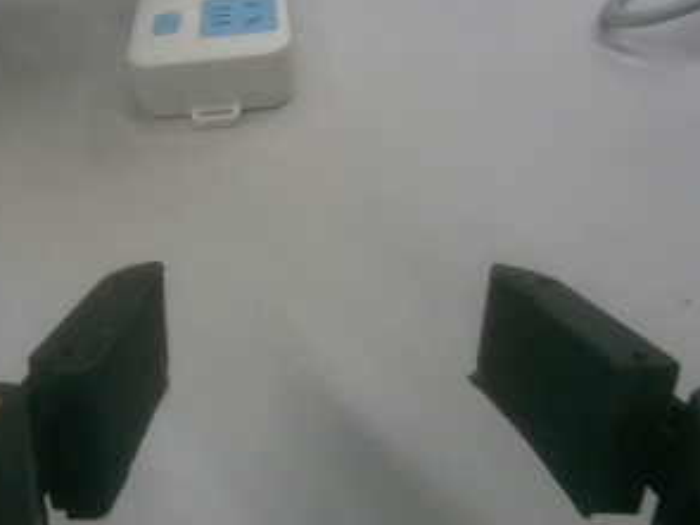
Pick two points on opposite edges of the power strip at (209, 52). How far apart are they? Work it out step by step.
Actual size ≈ 6.7 cm
Edges: (129, 52), (288, 52)
Size in pixels = 288 − 129 = 159 px
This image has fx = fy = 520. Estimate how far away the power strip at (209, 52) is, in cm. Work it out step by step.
Distance from the camera = focal length × actual size ÷ size in pixels = 520 × 6.7 ÷ 159 = 21.9 cm
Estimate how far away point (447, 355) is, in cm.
16.1
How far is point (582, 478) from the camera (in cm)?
7.6
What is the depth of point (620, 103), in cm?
22.2
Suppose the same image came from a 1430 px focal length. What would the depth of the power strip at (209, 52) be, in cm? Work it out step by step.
Distance from the camera = focal length × actual size ÷ size in pixels = 1430 × 6.7 ÷ 159 = 60.3 cm
